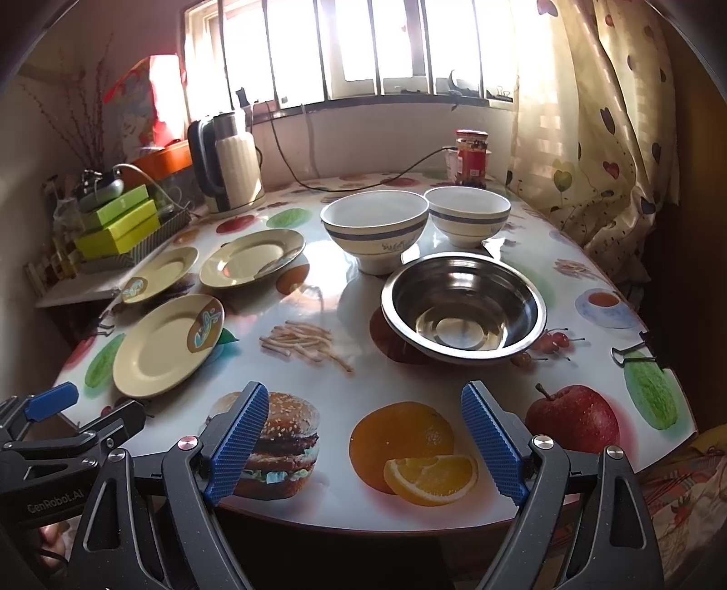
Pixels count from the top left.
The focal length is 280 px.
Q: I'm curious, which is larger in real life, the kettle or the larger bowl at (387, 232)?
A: the kettle
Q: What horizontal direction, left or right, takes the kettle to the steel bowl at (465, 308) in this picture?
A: right
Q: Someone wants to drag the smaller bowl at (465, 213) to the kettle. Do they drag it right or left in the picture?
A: left
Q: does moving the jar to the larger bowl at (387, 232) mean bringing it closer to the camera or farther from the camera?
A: closer
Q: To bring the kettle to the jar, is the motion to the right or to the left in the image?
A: right
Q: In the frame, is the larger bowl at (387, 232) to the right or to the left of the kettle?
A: right
